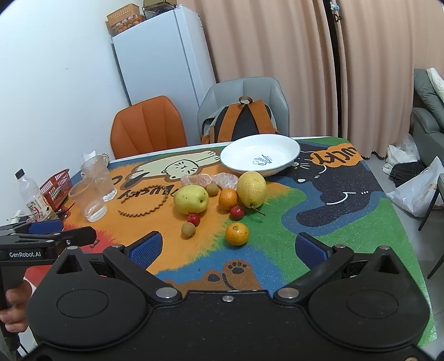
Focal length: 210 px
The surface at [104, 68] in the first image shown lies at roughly 101 cm from the camera.
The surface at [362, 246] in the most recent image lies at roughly 27 cm from the camera.
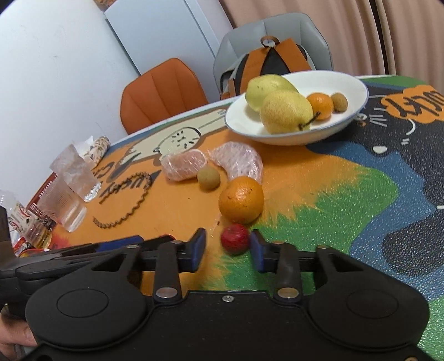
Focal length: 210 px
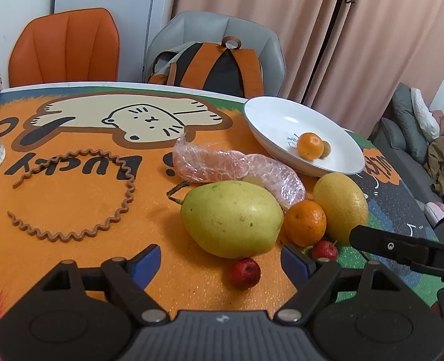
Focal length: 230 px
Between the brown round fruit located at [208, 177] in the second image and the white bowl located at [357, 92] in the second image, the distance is 23 cm.
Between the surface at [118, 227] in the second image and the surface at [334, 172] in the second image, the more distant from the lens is the surface at [118, 227] in the second image.
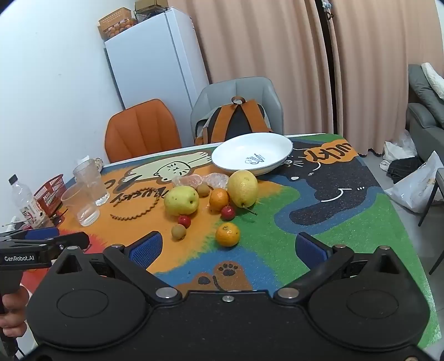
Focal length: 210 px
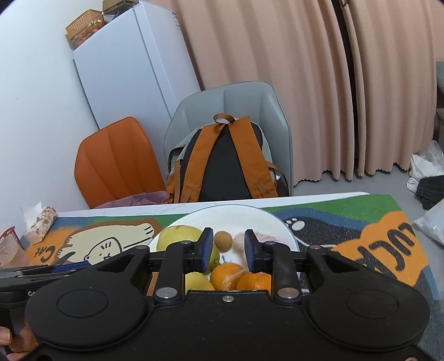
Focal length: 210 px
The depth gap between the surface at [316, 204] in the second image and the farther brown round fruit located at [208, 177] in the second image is 6 cm.
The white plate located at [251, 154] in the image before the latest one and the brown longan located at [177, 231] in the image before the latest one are 30 cm apart.
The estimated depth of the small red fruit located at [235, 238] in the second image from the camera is 16 cm.
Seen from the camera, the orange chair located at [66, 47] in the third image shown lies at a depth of 66 cm.
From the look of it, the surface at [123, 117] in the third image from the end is 32 cm from the camera.
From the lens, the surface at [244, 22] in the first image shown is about 123 cm away.
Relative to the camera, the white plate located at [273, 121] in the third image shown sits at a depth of 37 cm.
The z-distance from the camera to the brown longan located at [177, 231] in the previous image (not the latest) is 35 cm.
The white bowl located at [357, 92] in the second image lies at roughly 21 cm from the camera.
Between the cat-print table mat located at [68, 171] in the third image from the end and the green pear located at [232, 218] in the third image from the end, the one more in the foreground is the green pear.
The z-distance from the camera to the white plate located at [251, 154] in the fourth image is 55 cm.
